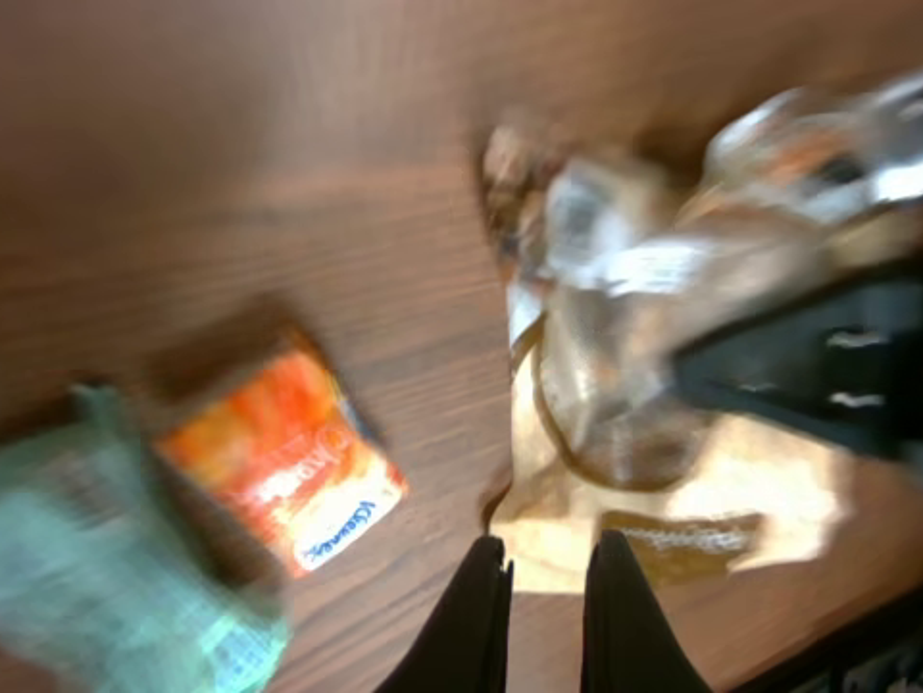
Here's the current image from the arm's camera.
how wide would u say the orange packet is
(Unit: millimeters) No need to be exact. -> 51 mm, roughly.
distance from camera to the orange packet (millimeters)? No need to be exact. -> Depth: 211 mm.
